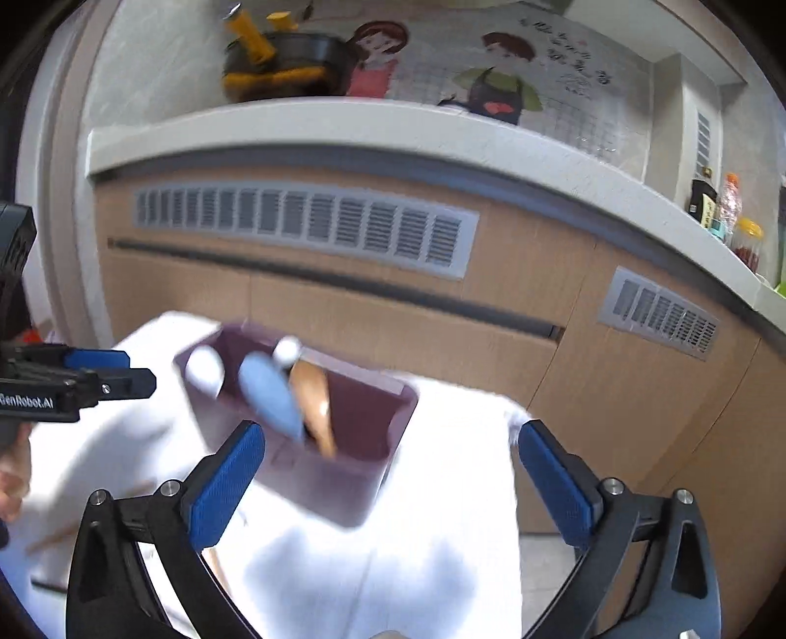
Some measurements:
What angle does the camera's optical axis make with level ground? 27°
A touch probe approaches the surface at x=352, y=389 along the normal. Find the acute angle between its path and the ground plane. 6°
